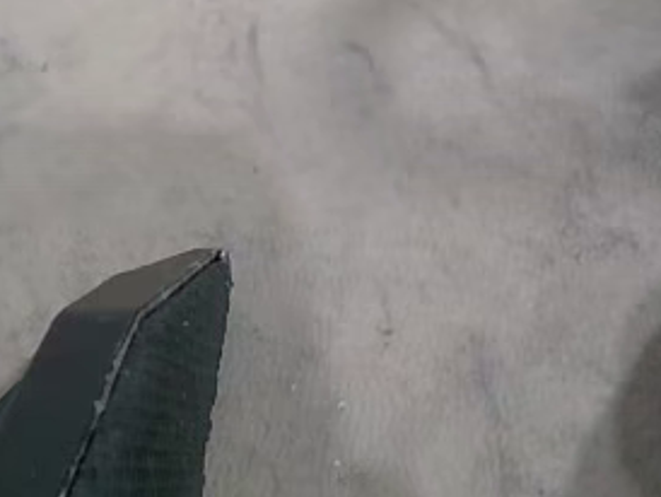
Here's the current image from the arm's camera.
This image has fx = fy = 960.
Estimate the true distance between the spot at pixel 464,481 and the spot at pixel 613,129. Measure in inches. Answer in a sentence.
The Euclidean distance from the spot at pixel 464,481 to the spot at pixel 613,129 measures 2.1 inches.

What's the distance between the spot at pixel 341,247 and the spot at pixel 191,464, in inches? Answer in a sentence.
A string stretched from the spot at pixel 341,247 to the spot at pixel 191,464 would measure 1.3 inches.

Along the viewing direction, how far away is the spot at pixel 341,247, in inches? Answer in a sentence.
Along the camera's viewing axis, the spot at pixel 341,247 is 4.4 inches out.

What is the distance between the spot at pixel 273,351 and the spot at pixel 539,367, measured point to point, in inches? Answer in a sentence.
From the spot at pixel 273,351 to the spot at pixel 539,367 it is 1.1 inches.

Let me know the depth of the spot at pixel 539,367. Measure in inches. Answer in a sentence.
From where the picture was taken, the spot at pixel 539,367 is about 4.0 inches away.

What's the range from the camera to the spot at pixel 367,269, in inches? Answer in a sentence.
The spot at pixel 367,269 is at a depth of 4.4 inches.

Which is closer to where the photo was taken from, the spot at pixel 613,129 or the spot at pixel 464,481? Answer in a sentence.
The spot at pixel 613,129 and the spot at pixel 464,481 differ in depth, and the closer of them is the spot at pixel 464,481.

